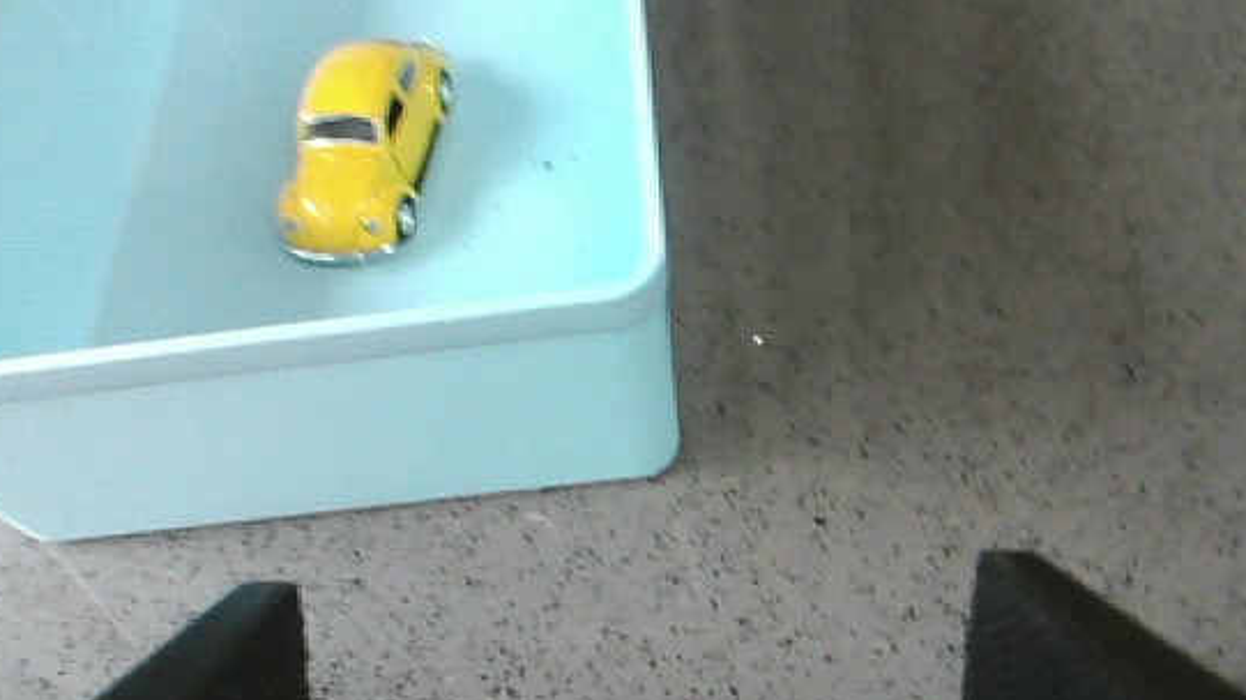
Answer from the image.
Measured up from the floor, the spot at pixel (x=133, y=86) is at 20 millimeters.
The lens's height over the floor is 313 millimeters.
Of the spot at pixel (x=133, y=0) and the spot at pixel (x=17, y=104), the spot at pixel (x=17, y=104) is higher.
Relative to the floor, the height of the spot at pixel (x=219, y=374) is 90 millimeters.
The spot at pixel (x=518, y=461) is 26 millimeters above the floor.
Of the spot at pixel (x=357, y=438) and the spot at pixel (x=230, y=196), the spot at pixel (x=357, y=438) is higher.
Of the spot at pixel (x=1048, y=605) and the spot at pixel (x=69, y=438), the spot at pixel (x=69, y=438) is lower.
